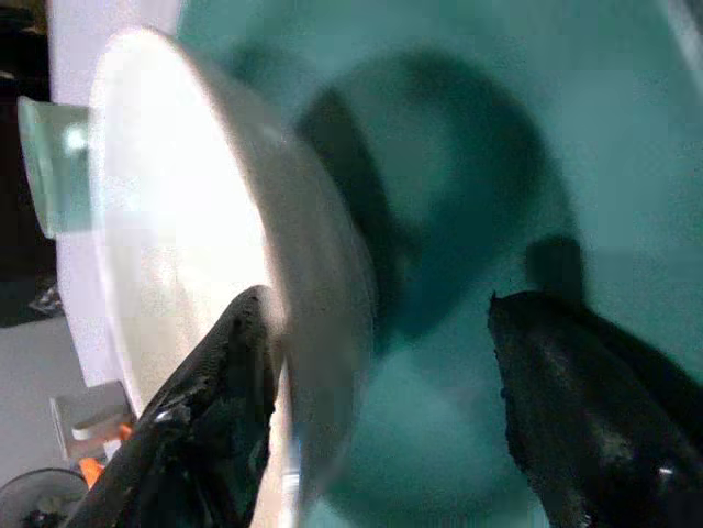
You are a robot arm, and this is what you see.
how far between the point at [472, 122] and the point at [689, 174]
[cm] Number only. 4.8
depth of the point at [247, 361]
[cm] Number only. 8.1
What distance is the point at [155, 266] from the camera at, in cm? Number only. 19.3
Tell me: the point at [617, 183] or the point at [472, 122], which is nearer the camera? point at [617, 183]
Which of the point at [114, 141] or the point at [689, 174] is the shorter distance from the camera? point at [689, 174]
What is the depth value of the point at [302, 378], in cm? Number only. 8.8
